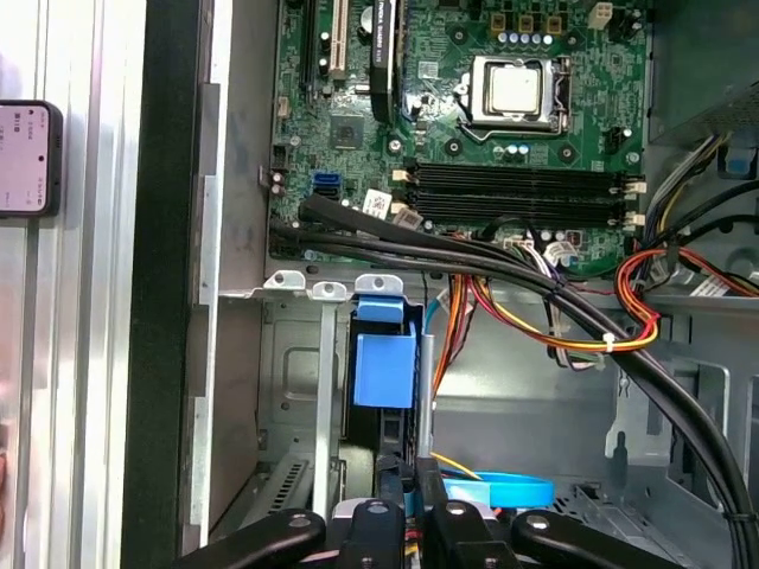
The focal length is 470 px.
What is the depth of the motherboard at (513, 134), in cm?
31.1
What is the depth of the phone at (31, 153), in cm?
31.9
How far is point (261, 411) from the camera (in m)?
0.32
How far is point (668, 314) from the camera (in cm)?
27.4
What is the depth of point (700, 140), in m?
0.30
